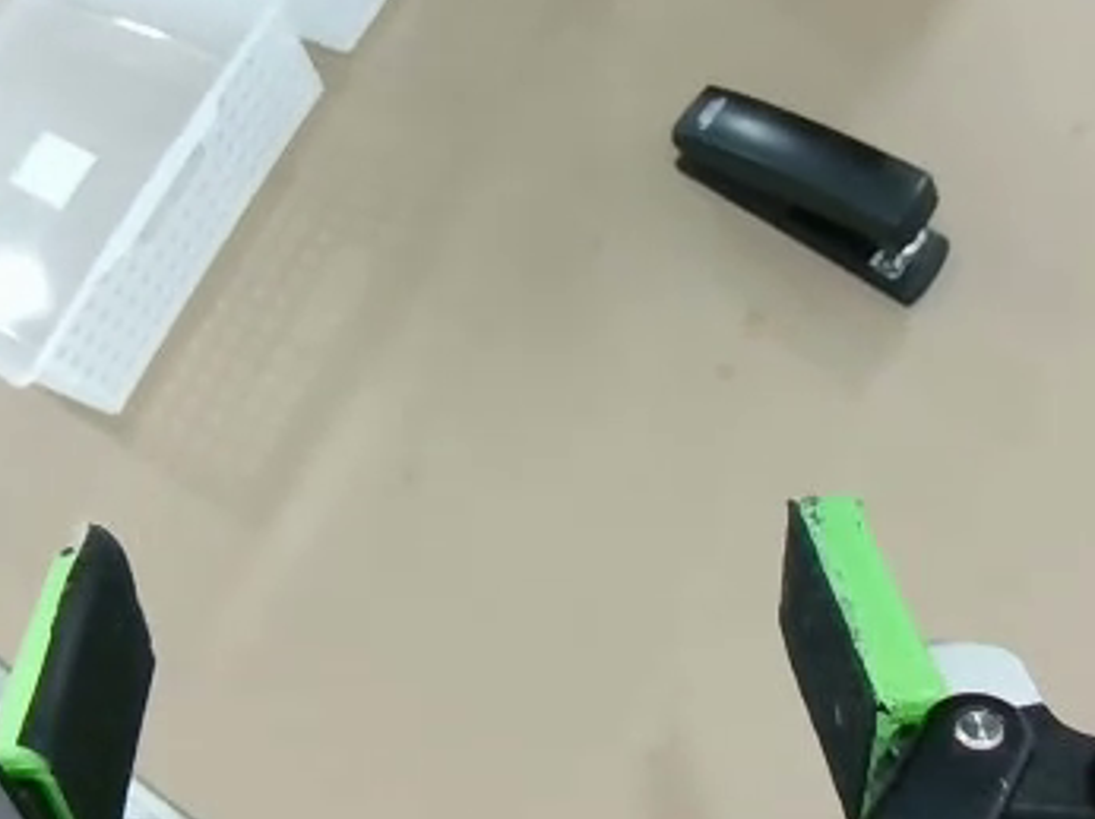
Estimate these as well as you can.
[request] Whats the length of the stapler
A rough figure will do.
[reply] 12cm
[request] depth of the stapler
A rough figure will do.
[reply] 43cm
